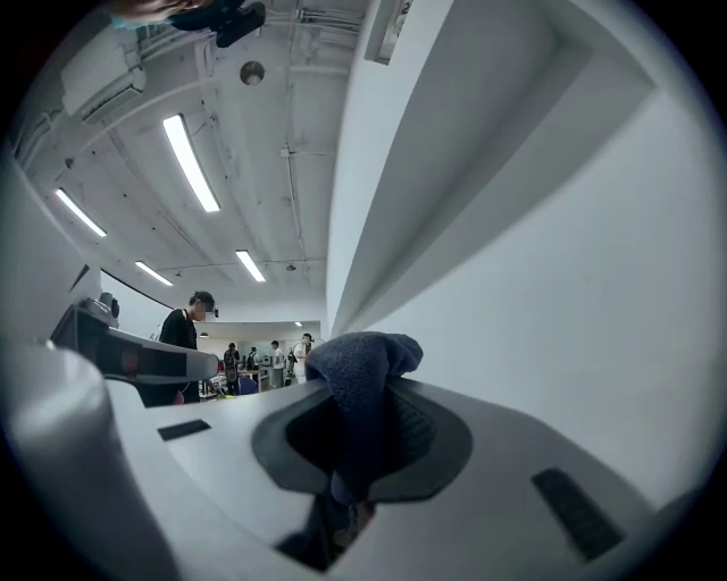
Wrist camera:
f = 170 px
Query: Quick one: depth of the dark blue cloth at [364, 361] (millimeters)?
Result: The distance from the camera to the dark blue cloth at [364, 361] is 83 millimeters.
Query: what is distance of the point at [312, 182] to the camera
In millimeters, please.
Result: Measured from the camera, the point at [312, 182] is 1838 millimeters away.
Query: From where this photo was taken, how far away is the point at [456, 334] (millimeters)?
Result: Seen from the camera, the point at [456, 334] lies at a depth of 346 millimeters.
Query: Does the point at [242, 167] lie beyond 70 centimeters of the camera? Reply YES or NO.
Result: YES
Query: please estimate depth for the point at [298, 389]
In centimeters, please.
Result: The estimated depth of the point at [298, 389] from the camera is 7.8 centimeters.
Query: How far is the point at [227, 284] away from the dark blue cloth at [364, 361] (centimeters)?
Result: Between the point at [227, 284] and the dark blue cloth at [364, 361], the distance is 561.3 centimeters.
